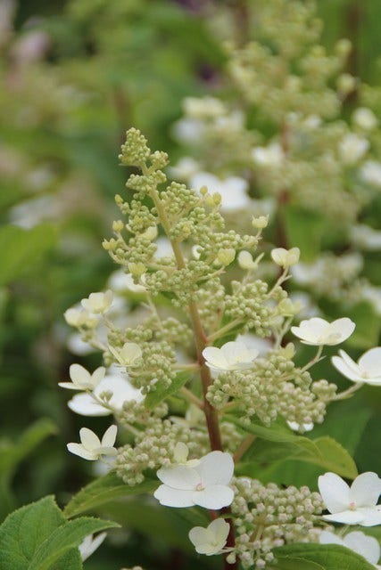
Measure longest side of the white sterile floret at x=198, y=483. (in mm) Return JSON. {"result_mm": 28}
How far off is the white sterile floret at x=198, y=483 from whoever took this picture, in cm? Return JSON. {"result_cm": 46.2}
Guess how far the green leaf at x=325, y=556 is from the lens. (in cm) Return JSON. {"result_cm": 45.6}
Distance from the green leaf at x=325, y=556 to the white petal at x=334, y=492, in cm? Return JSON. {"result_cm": 2.4}
